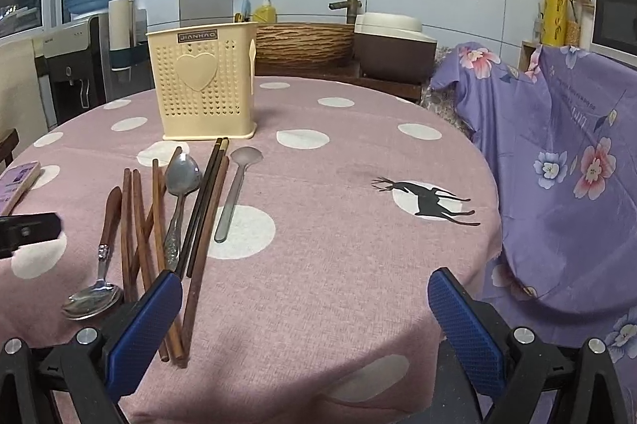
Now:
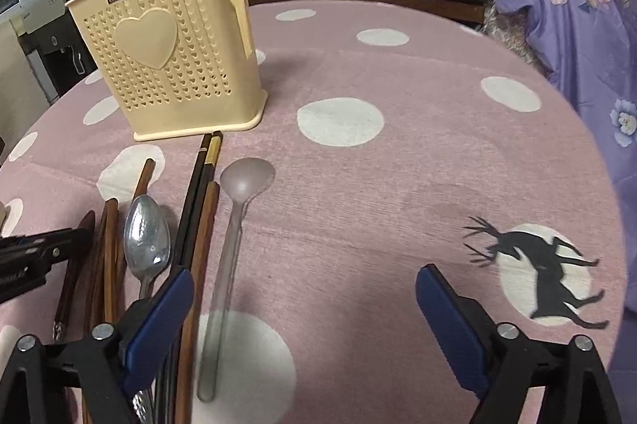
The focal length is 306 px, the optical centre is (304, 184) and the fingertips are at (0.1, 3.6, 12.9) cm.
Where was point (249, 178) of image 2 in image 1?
[248, 155]
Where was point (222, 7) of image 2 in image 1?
[246, 61]
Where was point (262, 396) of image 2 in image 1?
[255, 237]
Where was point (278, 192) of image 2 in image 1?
[265, 164]
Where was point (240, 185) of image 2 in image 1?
[243, 157]
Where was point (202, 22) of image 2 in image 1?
[232, 67]
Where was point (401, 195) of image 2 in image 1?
[336, 167]
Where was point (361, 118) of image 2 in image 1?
[316, 138]
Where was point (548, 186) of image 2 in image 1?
[433, 168]
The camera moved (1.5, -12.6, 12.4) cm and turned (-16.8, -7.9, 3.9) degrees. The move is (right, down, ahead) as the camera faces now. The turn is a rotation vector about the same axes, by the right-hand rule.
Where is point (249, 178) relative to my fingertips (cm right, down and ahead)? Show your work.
In image 1: (248, 155)
Lens distortion: small
Corrected for the turn = (248, 155) rotated by (16.8, 7.9, -3.9) degrees = (283, 63)
Shift in y = 63 - 178 = -115 px
Pixels from centre = 63 - 184 = -121 px
Depth = (focal length * move down - pixels from centre * move ahead) / shift = (306 * (-12.6) - (-121) * 12.4) / (-115) = (-3855.6 - (-1500.4)) / (-115) = -2355.2 / (-115) = 20.5 cm
Right of the camera = (x - centre x) * depth / focal length = (249 - 304) * 20.5 / 306 = -3.7 cm
Down from the camera = (y - centre y) * depth / focal length = (178 - 184) * 20.5 / 306 = -0.4 cm
From the fingertips = (right, down, depth) - fingertips = (-3.7, -0.4, 20.5) - (0.1, 3.6, 12.9) = (-3.8, -4.0, 7.6) cm
Between the fingers? no
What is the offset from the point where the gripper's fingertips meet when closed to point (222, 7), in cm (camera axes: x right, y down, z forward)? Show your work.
In image 1: (246, 61)
Lens distortion: too large to triangulate
Estimated depth ≈ 17.6 cm
Right of the camera ≈ -5.5 cm
Down from the camera ≈ -11.9 cm
From the fingertips = (right, down, depth) - fingertips = (-5.5, -11.9, 17.6) - (0.1, 3.6, 12.9) = (-5.6, -15.5, 4.7) cm
Between the fingers? no
